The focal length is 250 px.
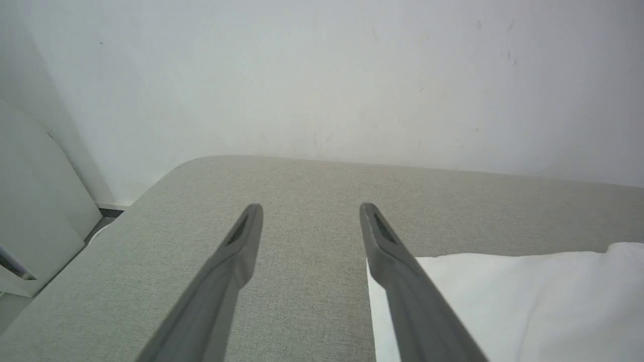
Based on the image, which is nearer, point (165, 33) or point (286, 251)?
point (286, 251)

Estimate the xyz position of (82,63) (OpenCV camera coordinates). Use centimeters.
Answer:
(-61.2, -29.4, 60.5)

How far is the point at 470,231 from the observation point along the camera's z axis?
315 mm

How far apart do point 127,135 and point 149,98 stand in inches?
6.39

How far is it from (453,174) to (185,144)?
692 mm

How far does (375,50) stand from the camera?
0.515m

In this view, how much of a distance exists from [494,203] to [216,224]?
16.23 inches

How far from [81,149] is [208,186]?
2.221 ft

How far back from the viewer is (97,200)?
897 millimetres

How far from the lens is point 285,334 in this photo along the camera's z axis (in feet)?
0.730

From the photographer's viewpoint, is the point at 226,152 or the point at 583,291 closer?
the point at 583,291

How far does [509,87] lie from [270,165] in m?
0.542

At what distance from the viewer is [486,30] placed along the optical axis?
0.470m

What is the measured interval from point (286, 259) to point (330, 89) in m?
0.420

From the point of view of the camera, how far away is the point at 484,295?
0.793 feet

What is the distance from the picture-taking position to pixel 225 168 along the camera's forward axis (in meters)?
0.490

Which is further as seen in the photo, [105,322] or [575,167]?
[575,167]

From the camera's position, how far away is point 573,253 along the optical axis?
281mm

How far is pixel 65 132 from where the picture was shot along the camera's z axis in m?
0.740

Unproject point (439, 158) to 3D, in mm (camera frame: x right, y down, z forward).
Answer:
(311, -46, 634)

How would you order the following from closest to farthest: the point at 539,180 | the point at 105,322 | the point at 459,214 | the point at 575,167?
the point at 105,322 < the point at 459,214 < the point at 539,180 < the point at 575,167

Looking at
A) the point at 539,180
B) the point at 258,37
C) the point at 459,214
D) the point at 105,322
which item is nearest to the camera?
the point at 105,322

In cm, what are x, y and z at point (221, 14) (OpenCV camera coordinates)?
(-20.8, -34.4, 51.1)
